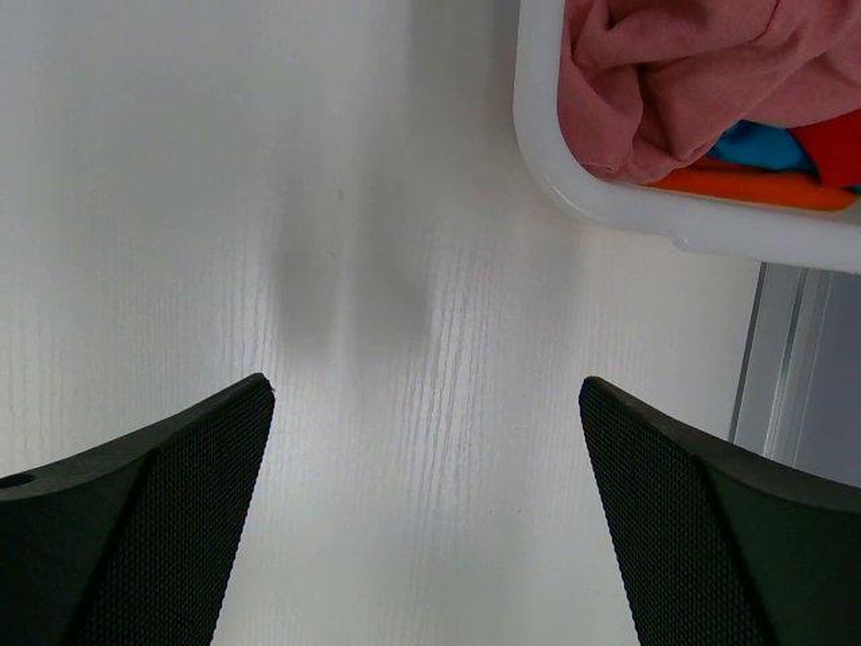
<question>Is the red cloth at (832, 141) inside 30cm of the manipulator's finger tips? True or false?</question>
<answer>True</answer>
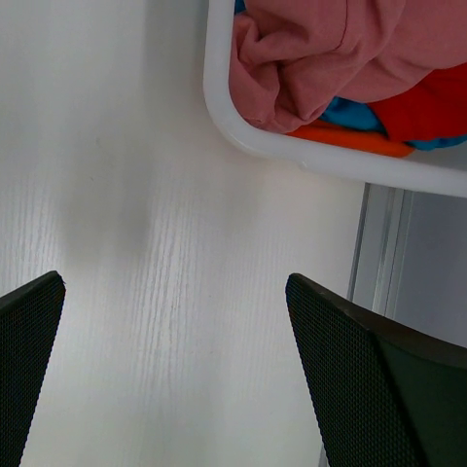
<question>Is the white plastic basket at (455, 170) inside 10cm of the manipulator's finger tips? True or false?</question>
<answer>False</answer>
